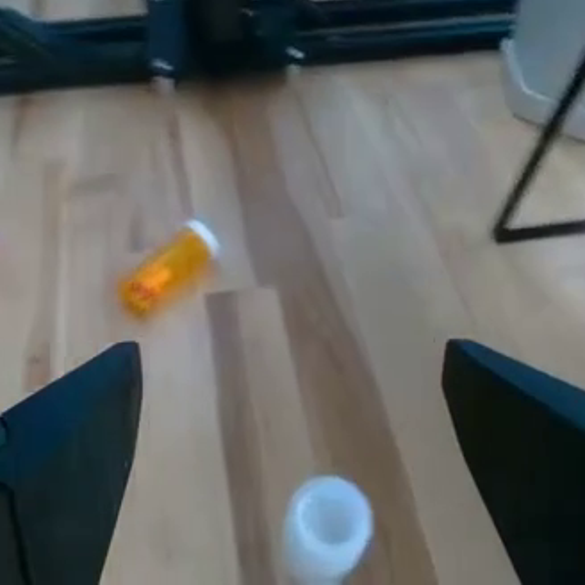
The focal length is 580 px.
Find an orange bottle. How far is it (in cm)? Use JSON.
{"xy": [177, 263], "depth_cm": 34.6}
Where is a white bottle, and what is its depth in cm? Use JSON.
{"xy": [329, 525], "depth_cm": 21.3}
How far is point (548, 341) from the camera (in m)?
0.329
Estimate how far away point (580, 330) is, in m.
0.333
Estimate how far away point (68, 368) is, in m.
0.317
